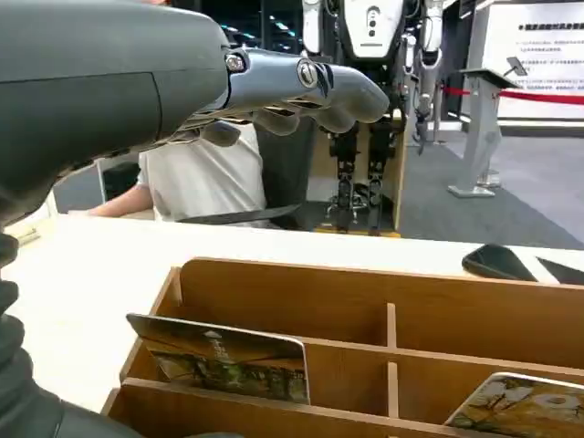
what is distance between the picture card at (226, 357) and the box at (404, 296)
In cm, please. Just the number.
7.8
hey which is further back, the box at (404, 296) or the picture card at (226, 357)
box
Is the surface at (456, 344) at less than 40 cm from the camera? Yes or no?
Yes.
At what distance from the camera does the surface at (386, 20) appear, in cm? Just the number.
175.7
Estimate the real-world distance between the surface at (404, 401) and the surface at (238, 183). In cm, please. Just the number.
73.4
If you stretched a string from the surface at (456, 344) straight to the surface at (93, 381), how long would it be, in cm? Just the number.
26.1
